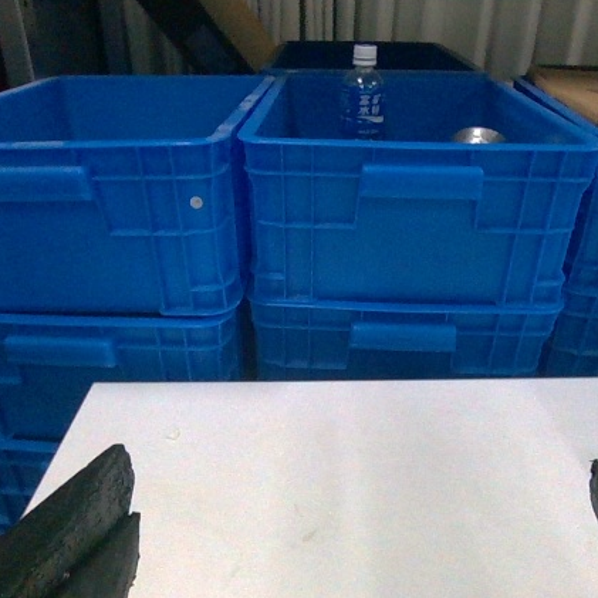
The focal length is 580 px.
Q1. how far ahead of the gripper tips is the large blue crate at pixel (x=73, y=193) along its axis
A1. 0.377 m

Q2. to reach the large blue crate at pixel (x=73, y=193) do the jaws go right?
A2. no

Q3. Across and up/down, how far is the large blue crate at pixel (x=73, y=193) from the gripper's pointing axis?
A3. 0.206 m left, 0.076 m down

